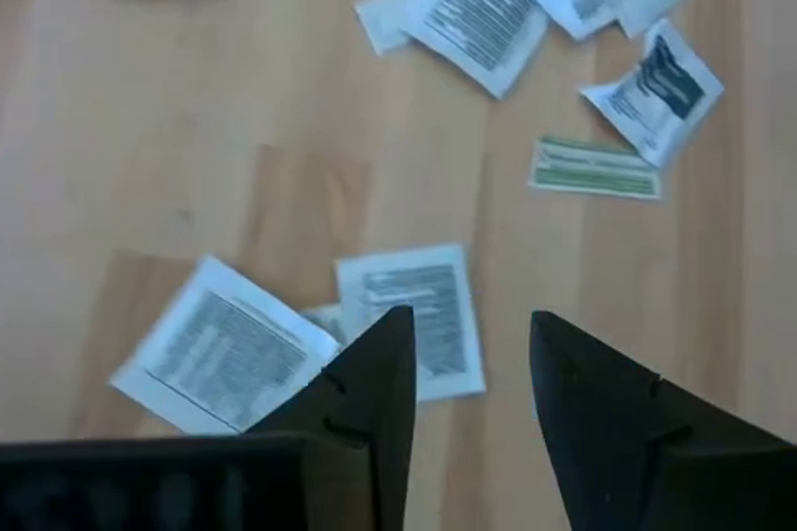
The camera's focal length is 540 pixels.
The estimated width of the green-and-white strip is 2.1 cm.
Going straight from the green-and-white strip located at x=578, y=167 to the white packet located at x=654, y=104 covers 4.8 cm.
